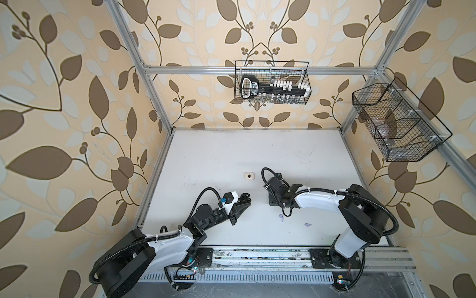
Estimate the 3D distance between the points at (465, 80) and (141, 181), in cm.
135.1
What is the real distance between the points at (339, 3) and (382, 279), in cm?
110.0
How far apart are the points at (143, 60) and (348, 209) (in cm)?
107.7
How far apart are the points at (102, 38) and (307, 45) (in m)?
0.852
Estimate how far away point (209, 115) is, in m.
1.179
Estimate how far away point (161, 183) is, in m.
1.006
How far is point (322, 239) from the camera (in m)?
0.804
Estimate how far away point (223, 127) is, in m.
1.254
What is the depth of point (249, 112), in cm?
115.8
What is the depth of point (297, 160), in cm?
107.3
